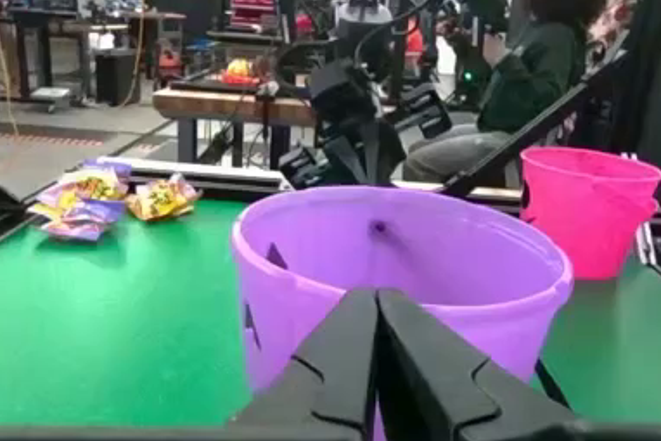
Along the approach direction, how far must the gripper still advance to reach the purple bucket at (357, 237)?
A: 26.0 cm
B: 15.5 cm
A
